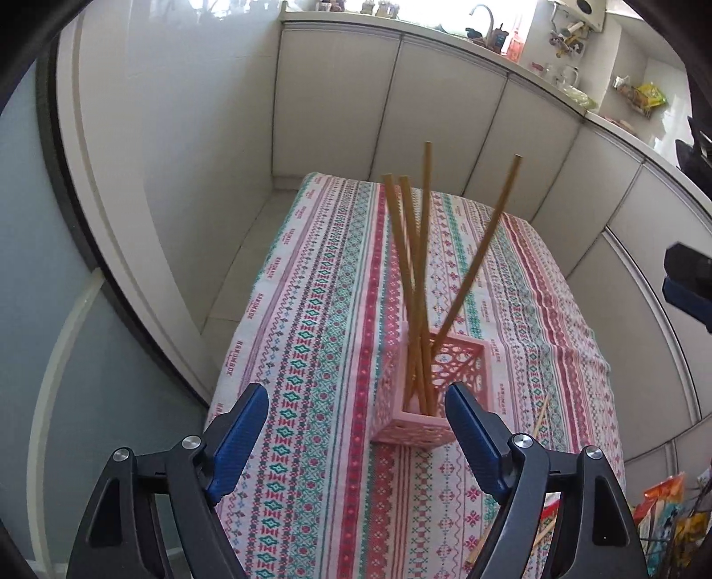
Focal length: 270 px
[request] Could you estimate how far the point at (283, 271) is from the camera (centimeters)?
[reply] 35.7 centimeters.
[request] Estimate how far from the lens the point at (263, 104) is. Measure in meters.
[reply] 0.670 meters.
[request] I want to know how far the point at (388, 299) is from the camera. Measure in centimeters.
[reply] 36.2 centimeters.
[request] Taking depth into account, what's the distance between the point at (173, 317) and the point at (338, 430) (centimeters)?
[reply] 23.8 centimeters.
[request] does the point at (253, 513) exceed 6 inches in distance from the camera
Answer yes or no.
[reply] Yes.
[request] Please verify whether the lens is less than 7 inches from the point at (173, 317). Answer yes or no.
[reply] No.
